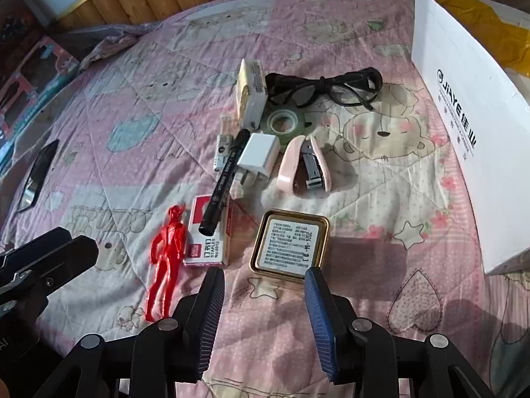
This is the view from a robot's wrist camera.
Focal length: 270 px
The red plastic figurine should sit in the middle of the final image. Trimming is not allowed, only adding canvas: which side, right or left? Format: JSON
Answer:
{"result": "left"}
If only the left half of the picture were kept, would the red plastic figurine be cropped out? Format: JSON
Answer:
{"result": "no"}
